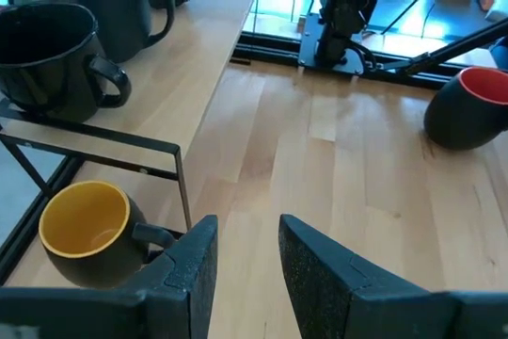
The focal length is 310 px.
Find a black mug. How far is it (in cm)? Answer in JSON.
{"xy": [33, 47], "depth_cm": 29.6}
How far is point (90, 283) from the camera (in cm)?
30.9
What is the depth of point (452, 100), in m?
0.45
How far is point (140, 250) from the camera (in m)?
0.33
